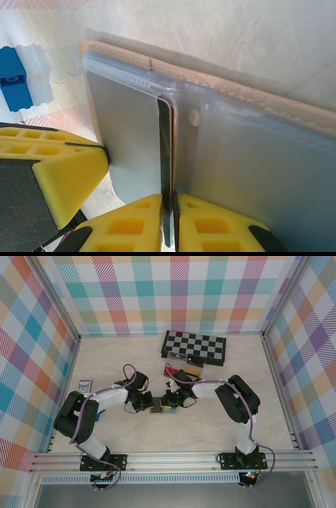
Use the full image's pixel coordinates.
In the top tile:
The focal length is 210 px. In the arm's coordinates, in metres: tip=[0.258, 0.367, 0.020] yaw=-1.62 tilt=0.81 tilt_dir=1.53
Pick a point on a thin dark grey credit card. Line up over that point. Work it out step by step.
Thin dark grey credit card: at (164, 146)
Spot straight below the gripper: (173, 201)
Error right in the picture ≈ -0.005 m
Error up in the picture ≈ 0.027 m
Picture right, in the arm's axes = (cos(yaw), sin(yaw)) = (cos(-1.62), sin(-1.62)) = (-0.049, -0.999)
Picture up, in the arm's axes = (-sin(yaw), cos(yaw)) = (0.999, -0.049)
Move = error right × picture right + error up × picture up = -0.005 × (-0.049, -0.999) + 0.027 × (0.999, -0.049) = (0.027, 0.004) m
Target = tip + move = (0.258, 0.367) + (0.027, 0.004) = (0.285, 0.371) m
Length of the move = √(0.027² + 0.004²) = 0.027 m
Lined up before moving (within 0.02 m)? 0.027 ≥ 0.02, so no
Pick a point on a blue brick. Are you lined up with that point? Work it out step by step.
Blue brick: at (15, 78)
Spot straight below the gripper: (173, 201)
Error right in the picture ≈ -0.300 m
Error up in the picture ≈ 0.010 m
Picture right, in the arm's axes = (cos(yaw), sin(yaw)) = (cos(-1.62), sin(-1.62)) = (-0.049, -0.999)
Picture up, in the arm's axes = (-sin(yaw), cos(yaw)) = (0.999, -0.049)
Move = error right × picture right + error up × picture up = -0.300 × (-0.049, -0.999) + 0.010 × (0.999, -0.049) = (0.025, 0.299) m
Target = tip + move = (0.258, 0.367) + (0.025, 0.299) = (0.283, 0.666) m
Length of the move = √(0.025² + 0.299²) = 0.300 m
Lined up (within 0.02 m)? 0.300 ≥ 0.02, so no
